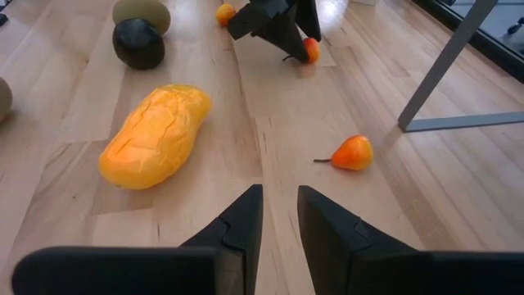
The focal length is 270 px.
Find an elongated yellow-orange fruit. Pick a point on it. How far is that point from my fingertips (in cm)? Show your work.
Where the fingertips would meet: pixel (286, 194), depth ≈ 10.9 cm
Elongated yellow-orange fruit: pixel (155, 133), depth ≈ 19.3 cm
Forward = object depth − fingertip depth = 19.3 − 10.9 = 8.4 cm
Right of the fingertips ≈ -8.6 cm
Down from the fingertips ≈ -3.0 cm
Straight-line distance = √(forward² + right² + down²) = √(8.4² + (-8.6)² + (-3.0)²) = 12.4 cm
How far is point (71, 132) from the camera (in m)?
0.254
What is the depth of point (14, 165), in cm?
22.6
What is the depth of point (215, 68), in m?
0.338
